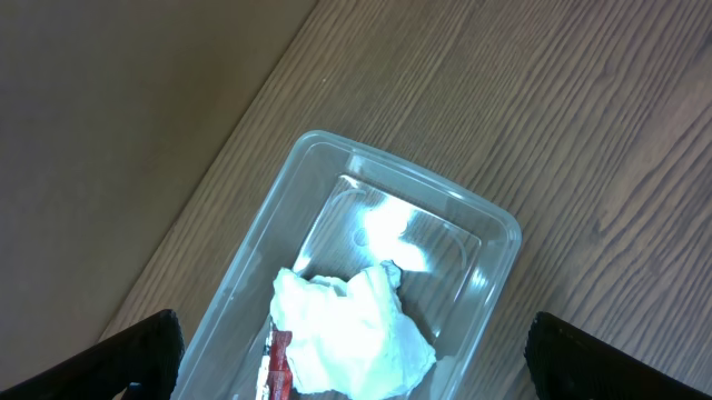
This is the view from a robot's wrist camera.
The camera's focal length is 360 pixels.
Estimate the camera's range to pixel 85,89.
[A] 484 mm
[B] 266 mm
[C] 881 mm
[B] 266 mm

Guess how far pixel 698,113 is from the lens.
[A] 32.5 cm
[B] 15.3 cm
[A] 32.5 cm

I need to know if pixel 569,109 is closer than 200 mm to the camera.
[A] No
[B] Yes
[A] No

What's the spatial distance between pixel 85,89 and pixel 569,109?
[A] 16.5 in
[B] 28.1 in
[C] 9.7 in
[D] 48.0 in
[A] 16.5 in

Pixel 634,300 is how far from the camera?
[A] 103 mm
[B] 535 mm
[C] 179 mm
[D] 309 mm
[D] 309 mm

